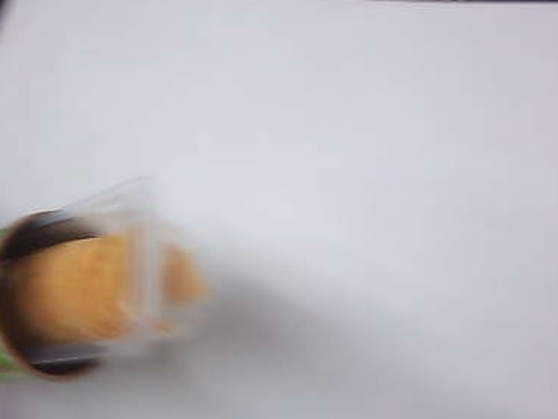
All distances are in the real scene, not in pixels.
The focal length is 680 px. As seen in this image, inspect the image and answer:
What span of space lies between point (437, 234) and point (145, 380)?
0.552 feet

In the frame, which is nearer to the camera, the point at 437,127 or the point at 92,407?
the point at 437,127

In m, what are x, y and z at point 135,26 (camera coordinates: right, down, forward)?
(-0.099, -0.126, 0.463)

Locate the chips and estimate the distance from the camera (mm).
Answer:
[86, 286], 243 mm

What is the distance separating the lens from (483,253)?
0.859 ft

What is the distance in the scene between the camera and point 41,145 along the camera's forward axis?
489 millimetres

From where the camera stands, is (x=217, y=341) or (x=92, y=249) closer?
(x=92, y=249)

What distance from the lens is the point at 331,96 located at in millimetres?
334

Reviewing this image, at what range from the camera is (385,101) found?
31.3cm

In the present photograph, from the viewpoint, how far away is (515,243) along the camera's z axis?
0.840ft

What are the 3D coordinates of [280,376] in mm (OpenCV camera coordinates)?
(1, 73, 297)

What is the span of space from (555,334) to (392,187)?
0.09m

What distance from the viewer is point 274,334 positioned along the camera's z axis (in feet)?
1.01

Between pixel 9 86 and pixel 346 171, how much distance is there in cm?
36.1

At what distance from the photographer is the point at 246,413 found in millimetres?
302

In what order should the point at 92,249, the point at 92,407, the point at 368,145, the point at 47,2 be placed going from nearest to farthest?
the point at 92,249
the point at 368,145
the point at 92,407
the point at 47,2

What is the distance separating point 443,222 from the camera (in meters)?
0.28

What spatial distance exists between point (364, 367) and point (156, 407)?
0.12 meters
